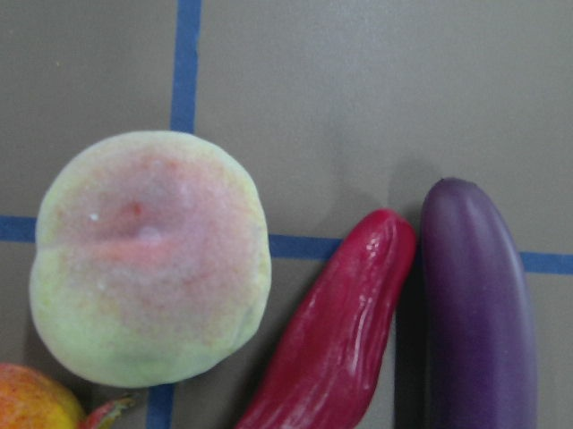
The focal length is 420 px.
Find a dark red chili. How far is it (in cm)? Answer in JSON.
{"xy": [320, 377], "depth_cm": 14.8}
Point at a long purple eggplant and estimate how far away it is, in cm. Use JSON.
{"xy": [482, 335], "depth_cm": 15.8}
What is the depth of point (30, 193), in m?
0.16
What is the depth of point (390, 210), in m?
0.18
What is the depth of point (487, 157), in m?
0.20
